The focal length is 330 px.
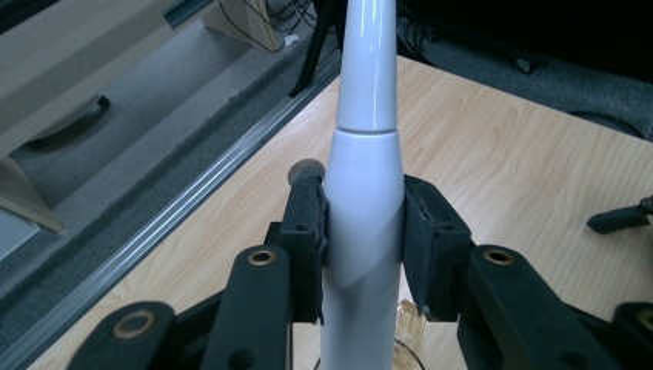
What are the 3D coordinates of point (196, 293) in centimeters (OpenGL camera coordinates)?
(-14.1, -12.0, -36.3)

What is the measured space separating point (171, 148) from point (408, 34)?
1093 millimetres

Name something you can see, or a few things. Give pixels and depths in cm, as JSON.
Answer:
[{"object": "white plastic electric toothbrush", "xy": [367, 191], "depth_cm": 8.8}]

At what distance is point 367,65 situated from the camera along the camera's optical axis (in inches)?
3.36

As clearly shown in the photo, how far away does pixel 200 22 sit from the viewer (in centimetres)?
175.5

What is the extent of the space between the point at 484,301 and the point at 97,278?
128.6cm

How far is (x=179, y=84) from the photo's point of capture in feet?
4.95

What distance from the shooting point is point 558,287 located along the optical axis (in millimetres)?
302

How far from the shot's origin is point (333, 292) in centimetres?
9.8

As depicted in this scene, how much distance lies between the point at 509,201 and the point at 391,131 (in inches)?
12.66

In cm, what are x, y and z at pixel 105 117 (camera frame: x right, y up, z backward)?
(-98.2, 29.7, -147.9)

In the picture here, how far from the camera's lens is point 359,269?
9.3 centimetres

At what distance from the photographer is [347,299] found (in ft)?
0.32

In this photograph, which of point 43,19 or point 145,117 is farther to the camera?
point 145,117

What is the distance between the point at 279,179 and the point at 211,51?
1.42 meters

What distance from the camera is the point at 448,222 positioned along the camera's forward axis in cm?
7.7

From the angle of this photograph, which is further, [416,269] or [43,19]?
[43,19]
